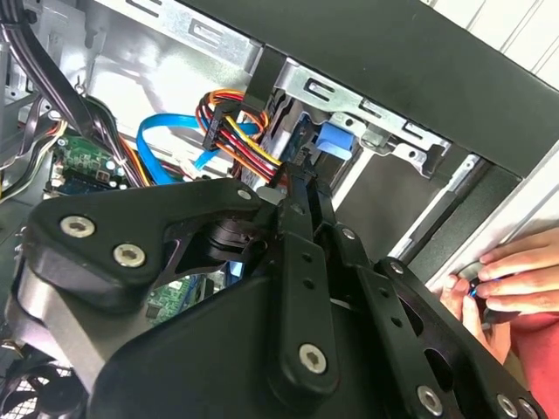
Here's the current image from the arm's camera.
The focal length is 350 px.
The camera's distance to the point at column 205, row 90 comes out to 297 mm.
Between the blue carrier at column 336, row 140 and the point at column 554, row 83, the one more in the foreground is the blue carrier at column 336, row 140.
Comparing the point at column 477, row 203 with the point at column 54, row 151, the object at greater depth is the point at column 54, row 151.
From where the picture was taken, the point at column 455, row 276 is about 428 mm away.
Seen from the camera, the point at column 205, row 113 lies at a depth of 170 mm.
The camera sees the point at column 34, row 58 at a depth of 160 mm.
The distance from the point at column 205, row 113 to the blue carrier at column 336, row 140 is 65 mm.
